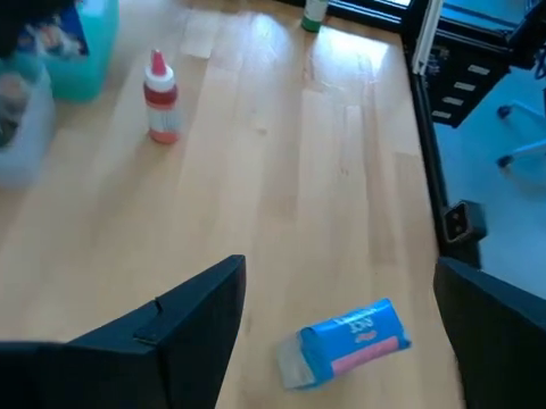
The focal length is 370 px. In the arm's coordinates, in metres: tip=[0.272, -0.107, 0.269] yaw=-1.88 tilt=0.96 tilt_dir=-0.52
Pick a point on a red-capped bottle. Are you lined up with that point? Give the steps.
Red-capped bottle: at (160, 85)
Going straight down, the gripper lands at: (230, 389)
Offset right in the image ≈ -0.112 m
Offset up in the image ≈ 0.265 m
Image right, in the arm's axes = (cos(yaw), sin(yaw)) = (cos(-1.88), sin(-1.88)) = (-0.304, -0.953)
Image up, in the arm's axes = (-sin(yaw), cos(yaw)) = (0.953, -0.304)
Move = offset right × image right + offset up × image up = -0.112 × (-0.304, -0.953) + 0.265 × (0.953, -0.304) = (0.287, 0.026) m
New position = tip + move = (0.272, -0.107) + (0.287, 0.026) = (0.559, -0.081) m
Length of the move = √(0.287² + 0.026²) = 0.288 m
Lined up (within 0.02 m)? 0.288 ≥ 0.02, so no
